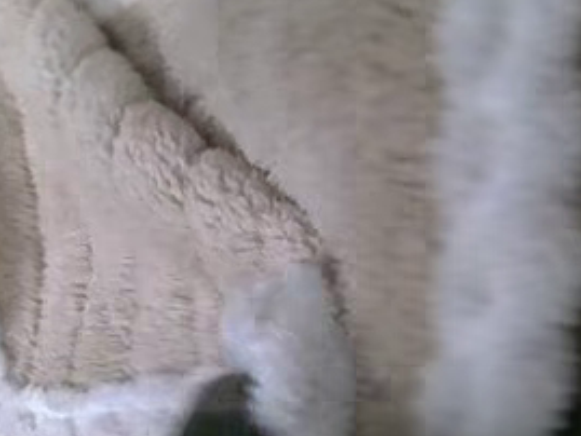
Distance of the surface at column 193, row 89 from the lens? It's 103 millimetres away.
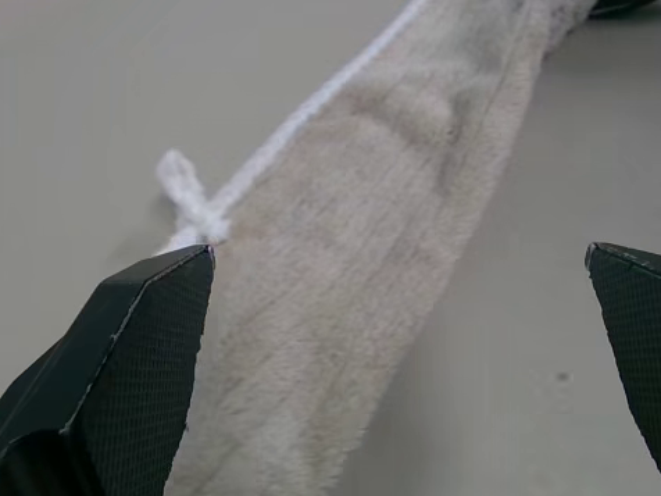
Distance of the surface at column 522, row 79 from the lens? It's 240 millimetres away.
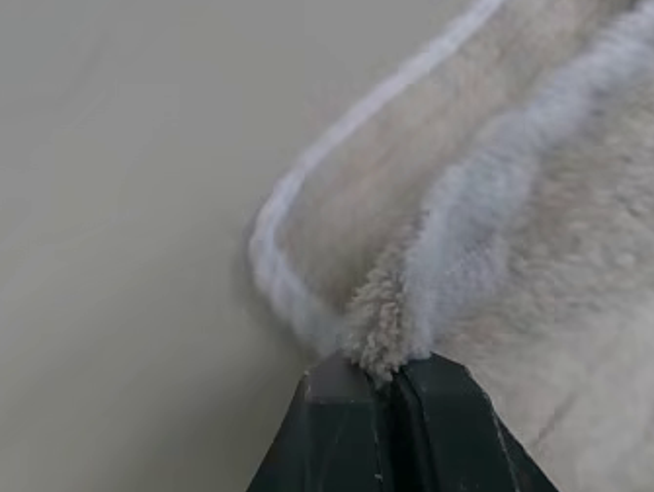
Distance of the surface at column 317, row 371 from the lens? It's 84 millimetres away.
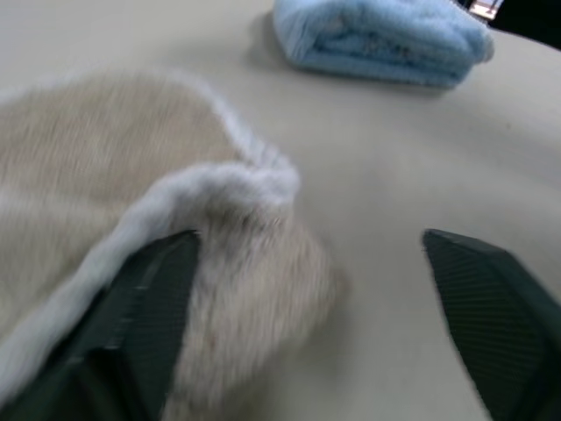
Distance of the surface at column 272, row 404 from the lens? It's 101 millimetres away.
